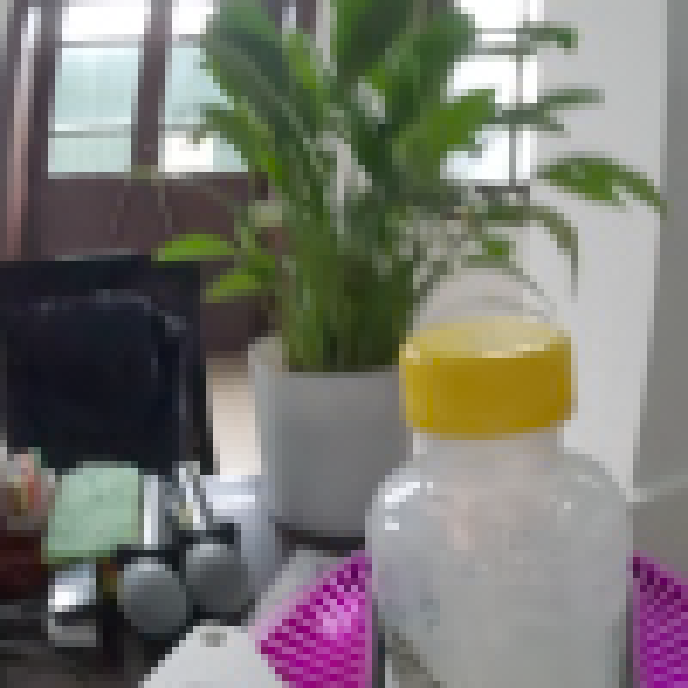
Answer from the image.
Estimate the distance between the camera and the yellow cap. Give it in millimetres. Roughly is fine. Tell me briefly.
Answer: 97 millimetres from the camera.
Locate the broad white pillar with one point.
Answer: (x=663, y=127)
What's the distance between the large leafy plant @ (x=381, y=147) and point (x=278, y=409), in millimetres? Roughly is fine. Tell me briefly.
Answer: About 246 millimetres, straight-line.
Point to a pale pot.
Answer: (x=340, y=436)
